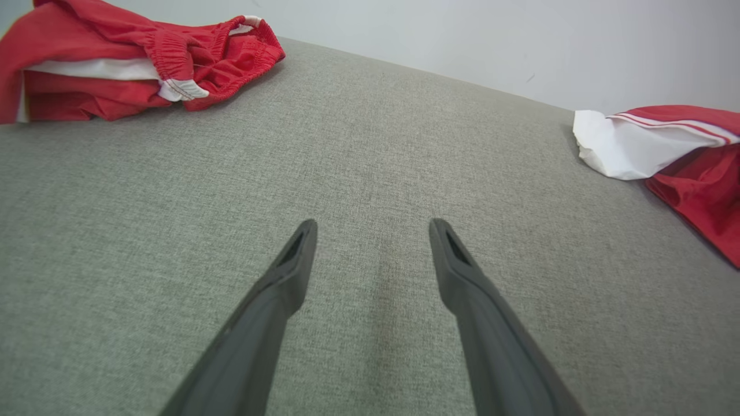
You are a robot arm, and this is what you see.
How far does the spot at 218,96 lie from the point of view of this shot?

Roughly 20.3 centimeters

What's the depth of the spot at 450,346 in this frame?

Roughly 13.7 centimeters

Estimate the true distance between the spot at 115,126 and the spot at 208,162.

Roughly 7.6 centimeters

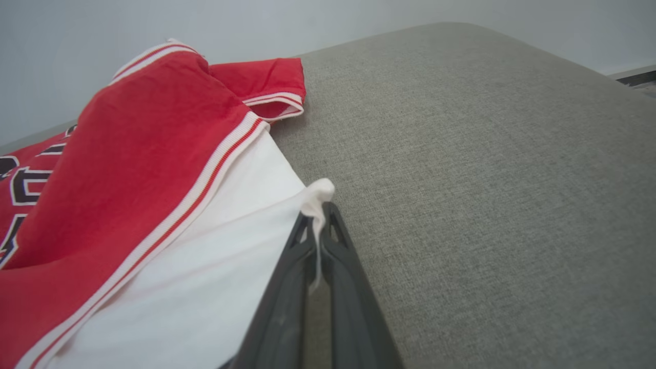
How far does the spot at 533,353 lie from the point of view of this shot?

Roughly 8.8 centimeters

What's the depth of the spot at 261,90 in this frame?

Roughly 18.2 centimeters

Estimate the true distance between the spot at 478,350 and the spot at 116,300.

Roughly 15.3 centimeters

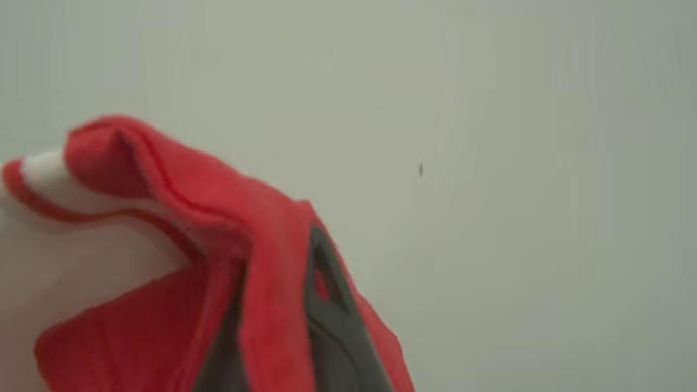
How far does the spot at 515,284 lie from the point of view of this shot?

Roughly 36.9 centimeters

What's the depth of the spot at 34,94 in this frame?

Roughly 51.9 centimeters

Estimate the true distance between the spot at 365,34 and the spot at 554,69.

Roughly 13.5 centimeters

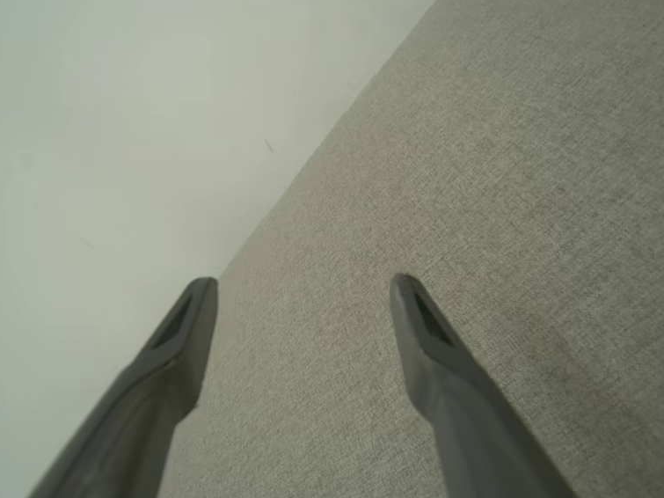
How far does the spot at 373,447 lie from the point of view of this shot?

Roughly 17.9 centimeters

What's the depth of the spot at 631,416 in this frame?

Roughly 12.1 centimeters

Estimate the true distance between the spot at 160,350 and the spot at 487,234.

Roughly 13.8 centimeters

